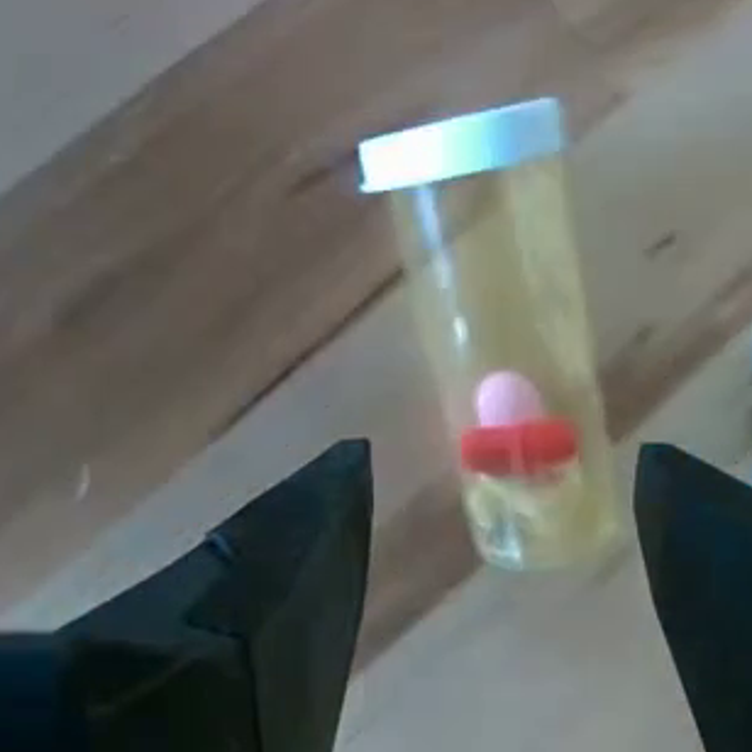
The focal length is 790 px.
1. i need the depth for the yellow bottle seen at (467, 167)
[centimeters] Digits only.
10.5
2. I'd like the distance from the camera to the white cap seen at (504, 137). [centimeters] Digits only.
10.6
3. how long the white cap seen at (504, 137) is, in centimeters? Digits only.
2.8
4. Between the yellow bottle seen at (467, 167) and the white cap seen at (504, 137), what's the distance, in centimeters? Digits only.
0.6
